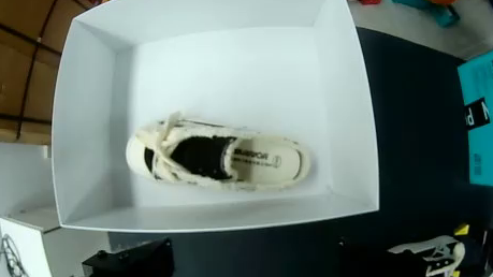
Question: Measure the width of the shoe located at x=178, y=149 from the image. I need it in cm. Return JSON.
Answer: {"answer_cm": 6.9}

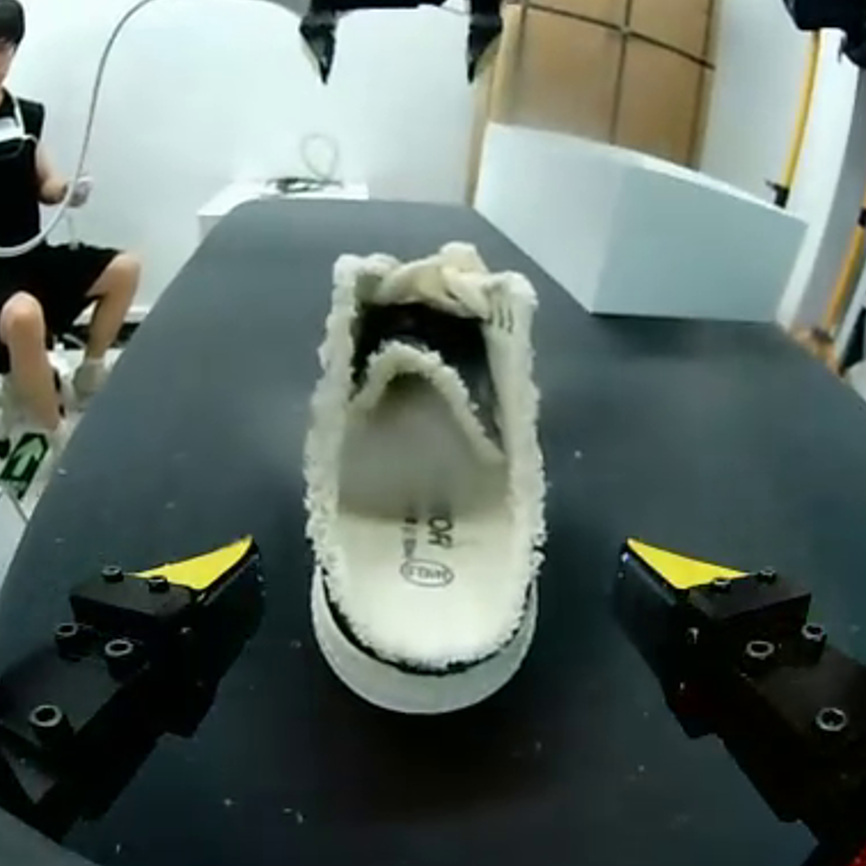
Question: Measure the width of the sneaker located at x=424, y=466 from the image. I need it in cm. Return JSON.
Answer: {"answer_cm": 7.5}

